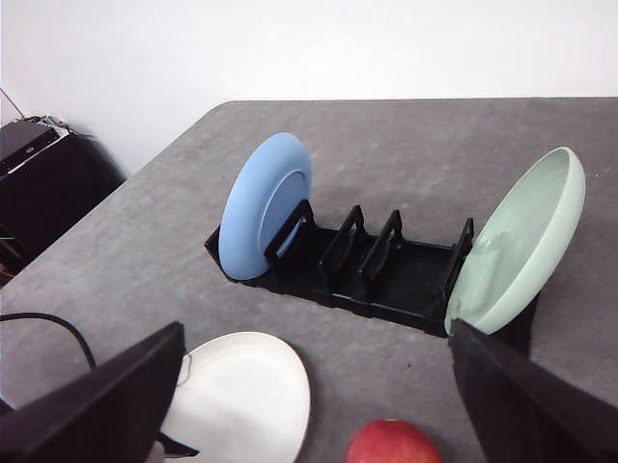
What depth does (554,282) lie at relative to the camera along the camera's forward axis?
476mm

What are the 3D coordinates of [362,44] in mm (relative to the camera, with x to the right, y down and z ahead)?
(85, -350, 826)

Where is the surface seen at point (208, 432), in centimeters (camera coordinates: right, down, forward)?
(-11.7, 21.7, 47.0)

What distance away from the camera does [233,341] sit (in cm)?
53.0

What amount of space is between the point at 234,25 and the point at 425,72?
1.412 feet

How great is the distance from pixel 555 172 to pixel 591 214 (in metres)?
0.160

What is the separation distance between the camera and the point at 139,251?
764 mm

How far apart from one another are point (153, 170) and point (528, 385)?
0.997 meters

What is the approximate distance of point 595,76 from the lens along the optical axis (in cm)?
66.3

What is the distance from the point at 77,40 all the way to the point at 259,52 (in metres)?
0.659

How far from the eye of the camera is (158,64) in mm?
1159

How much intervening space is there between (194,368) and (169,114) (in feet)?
3.200

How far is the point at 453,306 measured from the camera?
1.515ft

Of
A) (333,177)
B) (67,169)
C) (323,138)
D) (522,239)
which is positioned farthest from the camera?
(67,169)

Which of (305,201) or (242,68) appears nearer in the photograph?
(305,201)

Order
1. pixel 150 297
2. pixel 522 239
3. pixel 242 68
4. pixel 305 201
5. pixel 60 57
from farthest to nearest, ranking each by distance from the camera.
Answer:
pixel 60 57, pixel 242 68, pixel 150 297, pixel 305 201, pixel 522 239

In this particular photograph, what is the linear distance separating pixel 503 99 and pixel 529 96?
40mm

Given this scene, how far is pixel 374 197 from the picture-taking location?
674 millimetres

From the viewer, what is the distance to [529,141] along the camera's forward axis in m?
0.653

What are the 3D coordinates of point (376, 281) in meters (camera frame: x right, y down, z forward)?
(0.072, 0.062, 0.534)

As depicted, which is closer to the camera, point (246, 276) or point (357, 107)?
point (246, 276)

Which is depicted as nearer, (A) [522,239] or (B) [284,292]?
(A) [522,239]

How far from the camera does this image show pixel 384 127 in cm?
80.7
